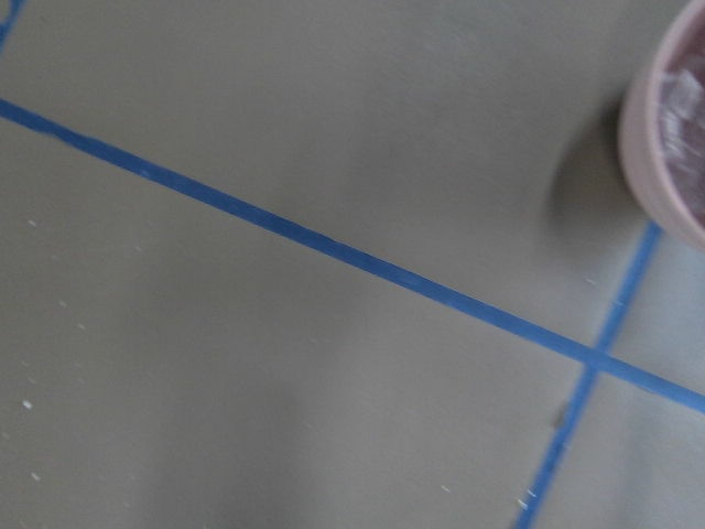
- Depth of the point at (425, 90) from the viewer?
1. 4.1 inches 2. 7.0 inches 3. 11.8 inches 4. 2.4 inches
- 3
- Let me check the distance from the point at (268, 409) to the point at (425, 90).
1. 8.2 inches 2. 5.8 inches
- 1
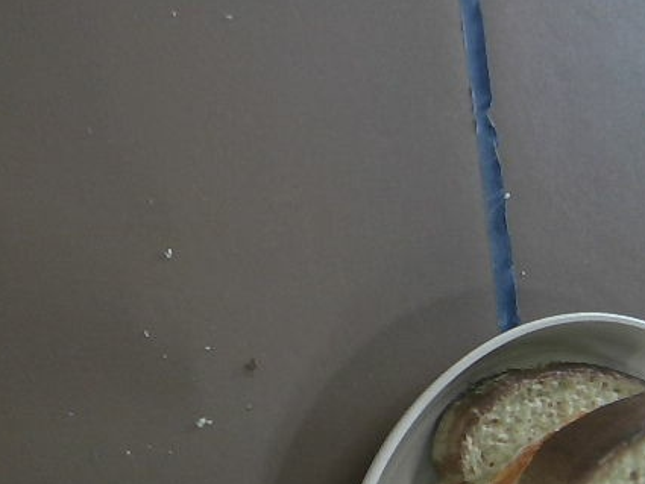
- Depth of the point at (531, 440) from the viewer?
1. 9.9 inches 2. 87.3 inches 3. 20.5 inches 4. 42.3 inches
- 1
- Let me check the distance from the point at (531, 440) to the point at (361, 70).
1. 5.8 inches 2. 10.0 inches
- 1
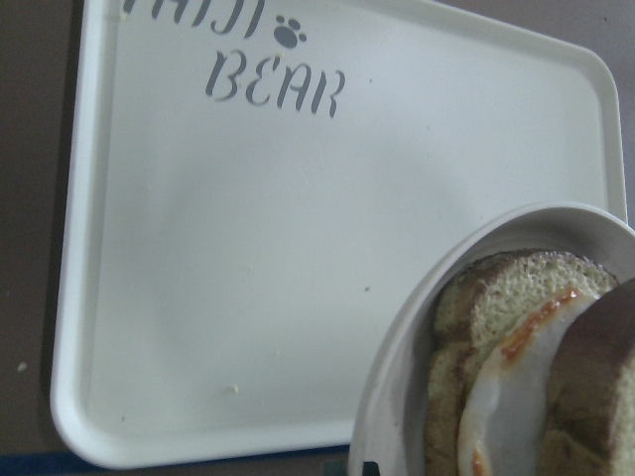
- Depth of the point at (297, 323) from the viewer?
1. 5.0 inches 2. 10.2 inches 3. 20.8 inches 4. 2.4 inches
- 2
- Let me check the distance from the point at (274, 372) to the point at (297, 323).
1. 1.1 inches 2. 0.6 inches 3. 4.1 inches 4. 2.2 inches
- 1
